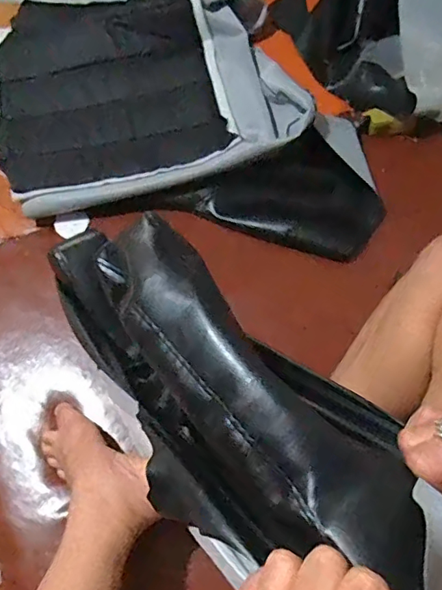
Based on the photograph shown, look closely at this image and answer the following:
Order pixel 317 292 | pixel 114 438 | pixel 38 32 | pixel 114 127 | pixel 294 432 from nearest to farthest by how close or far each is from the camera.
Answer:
pixel 294 432 < pixel 114 438 < pixel 317 292 < pixel 114 127 < pixel 38 32

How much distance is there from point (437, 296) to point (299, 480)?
259mm

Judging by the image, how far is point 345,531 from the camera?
258 millimetres

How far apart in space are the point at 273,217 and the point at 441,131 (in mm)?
341

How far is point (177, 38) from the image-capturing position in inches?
36.02

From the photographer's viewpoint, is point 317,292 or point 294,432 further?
point 317,292

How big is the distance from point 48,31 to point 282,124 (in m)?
0.531

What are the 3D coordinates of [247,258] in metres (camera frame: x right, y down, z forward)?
(0.042, -0.057, 0.803)

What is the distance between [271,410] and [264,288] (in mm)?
505

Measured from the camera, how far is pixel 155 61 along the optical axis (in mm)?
902

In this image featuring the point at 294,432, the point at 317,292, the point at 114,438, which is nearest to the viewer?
the point at 294,432

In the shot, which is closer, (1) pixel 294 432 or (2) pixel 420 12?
(1) pixel 294 432

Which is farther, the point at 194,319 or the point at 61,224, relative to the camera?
the point at 61,224

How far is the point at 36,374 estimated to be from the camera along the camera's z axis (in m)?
0.754

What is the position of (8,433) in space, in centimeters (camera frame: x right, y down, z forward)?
(-29.9, 19.4, 71.8)

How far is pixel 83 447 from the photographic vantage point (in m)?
0.605

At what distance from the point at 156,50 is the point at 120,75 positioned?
0.259ft

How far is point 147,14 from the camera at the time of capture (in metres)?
0.927

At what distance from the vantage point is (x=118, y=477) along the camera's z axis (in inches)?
22.71

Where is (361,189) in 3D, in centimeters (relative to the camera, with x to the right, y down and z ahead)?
(22.7, -17.0, 82.4)

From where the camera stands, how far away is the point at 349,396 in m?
0.368

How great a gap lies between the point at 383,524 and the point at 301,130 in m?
0.658

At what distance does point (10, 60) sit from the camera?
3.243 feet
